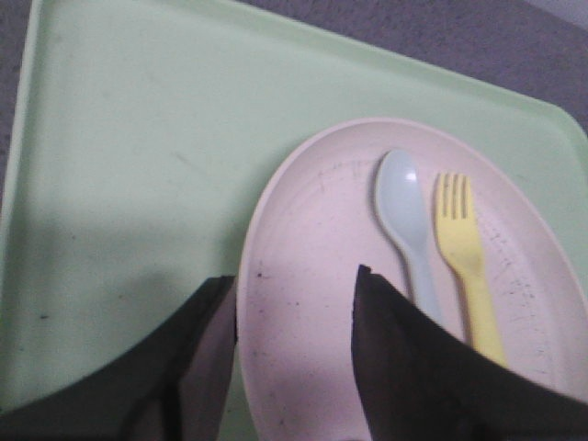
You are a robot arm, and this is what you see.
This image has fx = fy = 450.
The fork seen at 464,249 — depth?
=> 24.1 cm.
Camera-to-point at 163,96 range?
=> 20.2 cm.
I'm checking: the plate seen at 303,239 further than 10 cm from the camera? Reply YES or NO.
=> YES.
